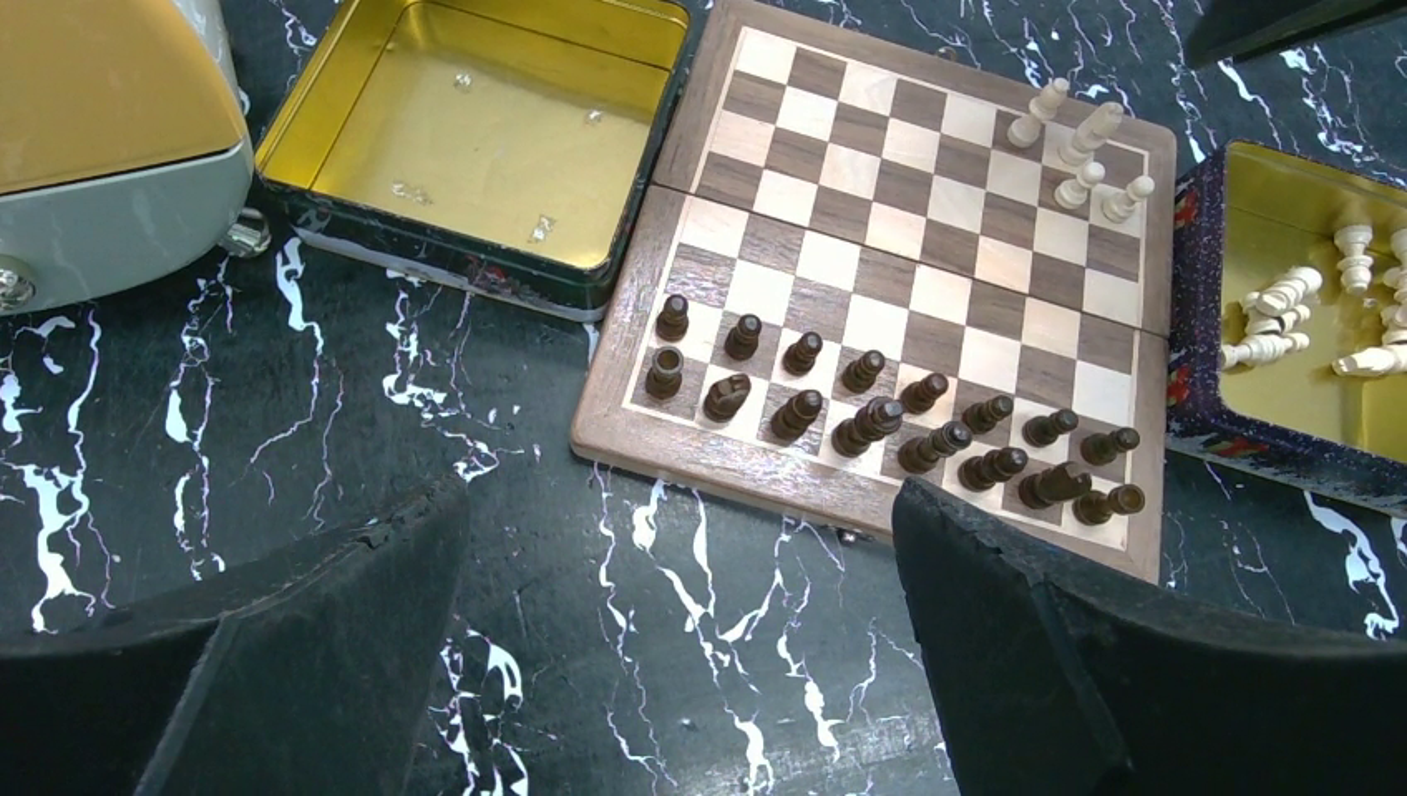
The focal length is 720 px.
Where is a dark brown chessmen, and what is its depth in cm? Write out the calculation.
Pixel: (1097, 506)
Edge pixels: (1073, 514), (1141, 493)
Apparent size = √((1141 - 1073)² + (514 - 493)²) = 71 px
True size ≈ 3.1 cm
Depth = focal length · true size / apparent size = 720 · 3.1 / 71 = 31.4 cm
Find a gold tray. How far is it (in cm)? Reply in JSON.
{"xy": [472, 108], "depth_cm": 40.0}
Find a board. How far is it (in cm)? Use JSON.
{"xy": [871, 228], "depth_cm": 38.0}
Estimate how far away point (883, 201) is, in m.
0.385
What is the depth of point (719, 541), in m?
0.345
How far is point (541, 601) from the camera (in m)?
0.328
